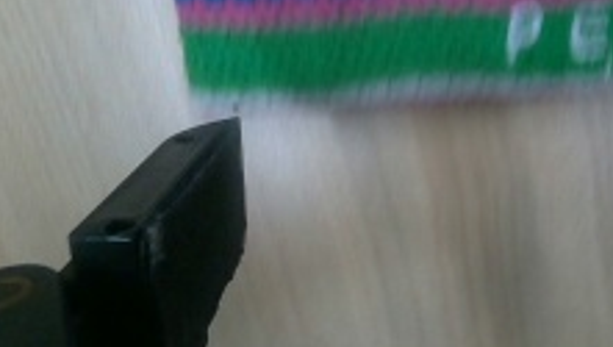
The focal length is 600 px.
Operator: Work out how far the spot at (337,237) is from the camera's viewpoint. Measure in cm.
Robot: 15.4 centimeters
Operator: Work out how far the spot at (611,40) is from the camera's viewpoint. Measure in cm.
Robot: 11.2 centimeters
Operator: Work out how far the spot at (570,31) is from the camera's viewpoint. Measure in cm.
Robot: 11.3 centimeters
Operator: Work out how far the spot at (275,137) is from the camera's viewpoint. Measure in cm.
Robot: 14.8 centimeters
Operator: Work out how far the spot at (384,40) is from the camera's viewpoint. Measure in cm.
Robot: 12.1 centimeters
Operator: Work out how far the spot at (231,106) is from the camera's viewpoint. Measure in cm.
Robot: 14.7 centimeters
